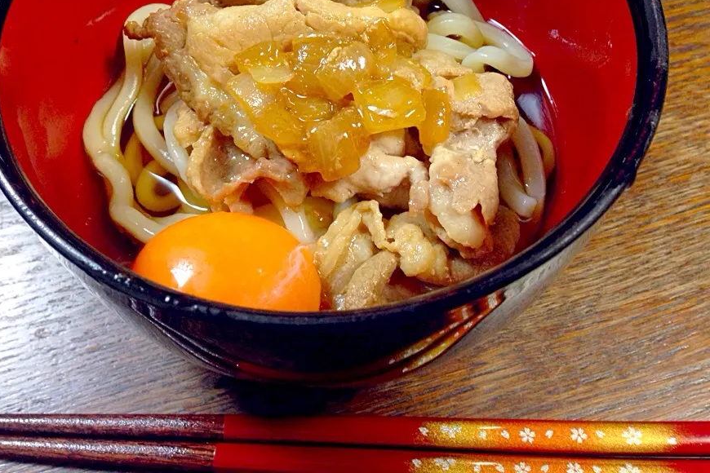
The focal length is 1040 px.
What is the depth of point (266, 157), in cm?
23.0
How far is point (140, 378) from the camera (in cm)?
24.0
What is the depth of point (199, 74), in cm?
23.6
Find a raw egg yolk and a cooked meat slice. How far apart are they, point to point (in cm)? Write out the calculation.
Raw egg yolk: pixel (232, 263), depth: about 21.4 cm
Cooked meat slice: pixel (471, 166), depth: about 22.7 cm
Difference in the image plane: about 5.5 cm
Depth difference = 22.7 - 21.4 = 1.3 cm
Straight-line distance = sqrt(difference in the image plane^2 + depth difference^2) = sqrt(5.5^2 + 1.3^2) = 5.7 cm
